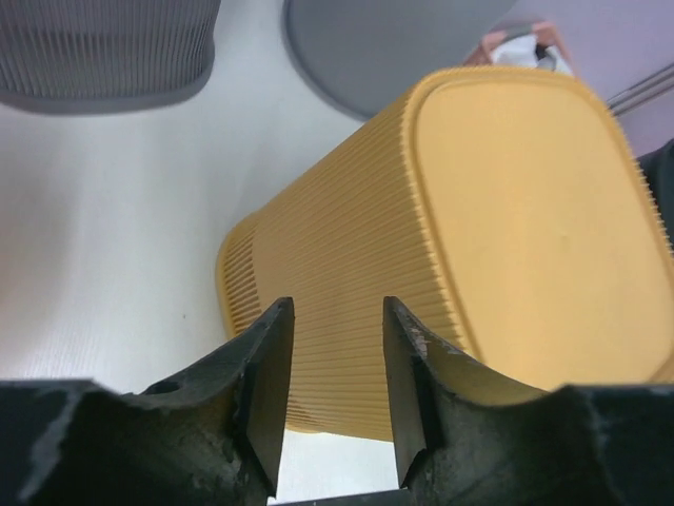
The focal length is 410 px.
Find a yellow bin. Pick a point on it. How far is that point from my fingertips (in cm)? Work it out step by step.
Where the fingertips would meet: pixel (336, 305), depth ≈ 14.9 cm
Yellow bin: pixel (490, 202), depth ≈ 20.0 cm
Forward = object depth − fingertip depth = 20.0 − 14.9 = 5.1 cm
Right of the fingertips ≈ 7.4 cm
Down from the fingertips ≈ -4.3 cm
Total distance = √(forward² + right² + down²) = √(5.1² + 7.4² + (-4.3)²) = 10.0 cm
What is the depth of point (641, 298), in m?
0.245
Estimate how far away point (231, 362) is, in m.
0.088
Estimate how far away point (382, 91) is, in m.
0.516
